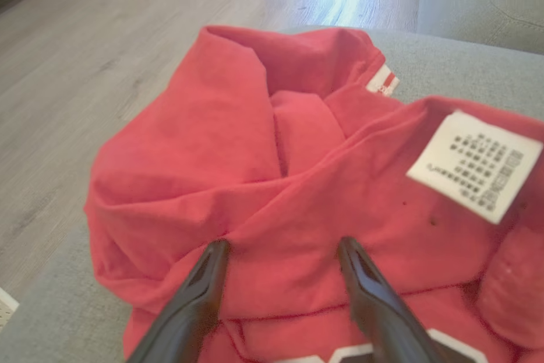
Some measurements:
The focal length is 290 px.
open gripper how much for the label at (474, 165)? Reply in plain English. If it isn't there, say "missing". It measures about 2.5 cm.
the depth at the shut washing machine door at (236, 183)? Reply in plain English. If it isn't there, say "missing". missing
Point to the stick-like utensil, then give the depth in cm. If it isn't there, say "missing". missing
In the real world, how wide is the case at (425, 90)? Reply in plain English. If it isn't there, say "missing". missing
